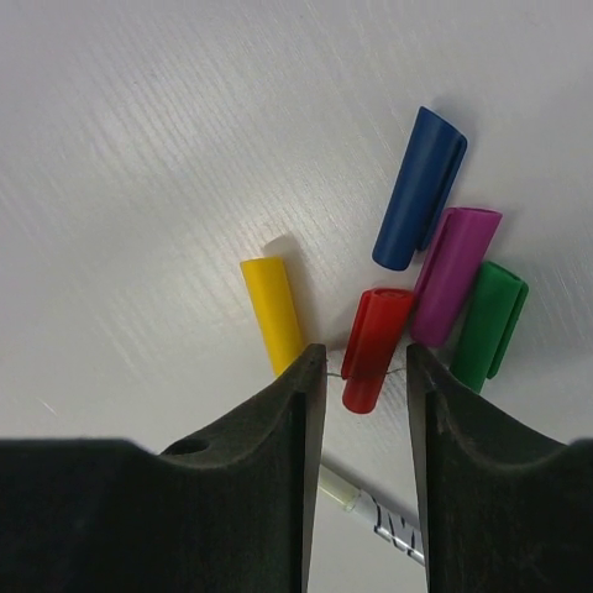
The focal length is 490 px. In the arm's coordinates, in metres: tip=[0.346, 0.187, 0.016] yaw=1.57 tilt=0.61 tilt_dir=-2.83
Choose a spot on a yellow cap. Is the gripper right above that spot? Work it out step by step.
Yellow cap: at (267, 284)
Going straight down, the gripper lands at: (366, 354)
Error right in the image ≈ -0.027 m
Error up in the image ≈ 0.023 m
Image right, in the arm's axes = (cos(yaw), sin(yaw)) = (cos(1.57), sin(1.57)) = (0.001, 1.000)
Image up, in the arm's axes = (-sin(yaw), cos(yaw)) = (-1.000, 0.001)
Move = error right * image right + error up * image up = -0.027 * (0.001, 1.000) + 0.023 * (-1.000, 0.001) = (-0.023, -0.027) m
New position = tip + move = (0.346, 0.187) + (-0.023, -0.027) = (0.323, 0.160) m
Length of the move = sqrt((-0.023)^2 + (-0.027)^2) = 0.035 m
Lined up (within 0.02 m)? 0.035 >= 0.02, so no
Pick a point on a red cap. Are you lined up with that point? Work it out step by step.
Red cap: at (382, 314)
Going straight down, the gripper lands at: (366, 354)
Error right in the image ≈ 0.005 m
Error up in the image ≈ 0.014 m
Image right, in the arm's axes = (cos(yaw), sin(yaw)) = (cos(1.57), sin(1.57)) = (0.001, 1.000)
Image up, in the arm's axes = (-sin(yaw), cos(yaw)) = (-1.000, 0.001)
Move = error right * image right + error up * image up = 0.005 * (0.001, 1.000) + 0.014 * (-1.000, 0.001) = (-0.014, 0.005) m
New position = tip + move = (0.346, 0.187) + (-0.014, 0.005) = (0.332, 0.192) m
Length of the move = sqrt((-0.014)^2 + 0.005^2) = 0.015 m
Lined up (within 0.02 m)? 0.015 < 0.02, so yes
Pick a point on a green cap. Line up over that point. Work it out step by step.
Green cap: at (500, 290)
Going straight down, the gripper lands at: (366, 354)
Error right in the image ≈ 0.038 m
Error up in the image ≈ 0.023 m
Image right, in the arm's axes = (cos(yaw), sin(yaw)) = (cos(1.57), sin(1.57)) = (0.001, 1.000)
Image up, in the arm's axes = (-sin(yaw), cos(yaw)) = (-1.000, 0.001)
Move = error right * image right + error up * image up = 0.038 * (0.001, 1.000) + 0.023 * (-1.000, 0.001) = (-0.023, 0.038) m
New position = tip + move = (0.346, 0.187) + (-0.023, 0.038) = (0.323, 0.225) m
Length of the move = sqrt((-0.023)^2 + 0.038^2) = 0.044 m
Lined up to begin with (within 0.02 m)? 0.044 >= 0.02, so no
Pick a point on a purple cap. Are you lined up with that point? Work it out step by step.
Purple cap: at (465, 234)
Going straight down, the gripper lands at: (366, 354)
Error right in the image ≈ 0.028 m
Error up in the image ≈ 0.039 m
Image right, in the arm's axes = (cos(yaw), sin(yaw)) = (cos(1.57), sin(1.57)) = (0.001, 1.000)
Image up, in the arm's axes = (-sin(yaw), cos(yaw)) = (-1.000, 0.001)
Move = error right * image right + error up * image up = 0.028 * (0.001, 1.000) + 0.039 * (-1.000, 0.001) = (-0.039, 0.028) m
New position = tip + move = (0.346, 0.187) + (-0.039, 0.028) = (0.307, 0.215) m
Length of the move = sqrt((-0.039)^2 + 0.028^2) = 0.048 m
Lined up (within 0.02 m)? 0.048 >= 0.02, so no
